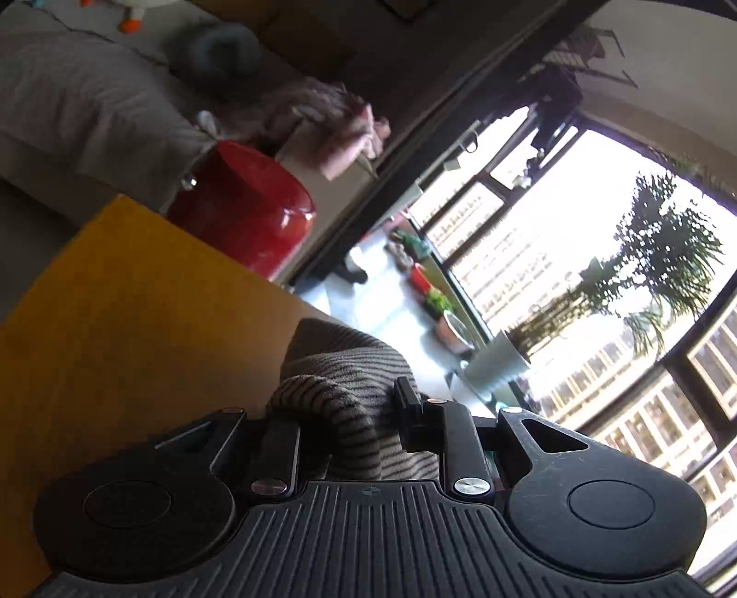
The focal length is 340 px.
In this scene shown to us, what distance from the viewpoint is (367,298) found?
2053 millimetres

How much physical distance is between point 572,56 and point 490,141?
161.7 centimetres

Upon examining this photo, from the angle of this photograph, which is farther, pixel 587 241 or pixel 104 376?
pixel 587 241

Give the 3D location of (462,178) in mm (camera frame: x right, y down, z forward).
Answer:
(1070, -1458, 3687)

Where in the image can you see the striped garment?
(350,368)

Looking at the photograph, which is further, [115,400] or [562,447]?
[115,400]

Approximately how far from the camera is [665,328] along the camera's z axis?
4.962ft

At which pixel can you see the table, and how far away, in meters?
(152, 331), 0.229 meters

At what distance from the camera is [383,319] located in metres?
2.004

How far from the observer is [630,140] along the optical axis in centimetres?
203.8

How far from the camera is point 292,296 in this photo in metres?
0.411

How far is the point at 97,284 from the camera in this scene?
21.1 cm

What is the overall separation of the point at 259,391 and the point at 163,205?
67.2 centimetres

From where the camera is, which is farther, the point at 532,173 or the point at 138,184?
the point at 532,173

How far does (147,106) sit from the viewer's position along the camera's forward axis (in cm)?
63.6

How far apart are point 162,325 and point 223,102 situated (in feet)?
3.802

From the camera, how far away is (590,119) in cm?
241.9

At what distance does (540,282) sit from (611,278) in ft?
2.457

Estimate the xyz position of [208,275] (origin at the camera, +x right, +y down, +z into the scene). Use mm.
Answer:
(-164, -30, 324)
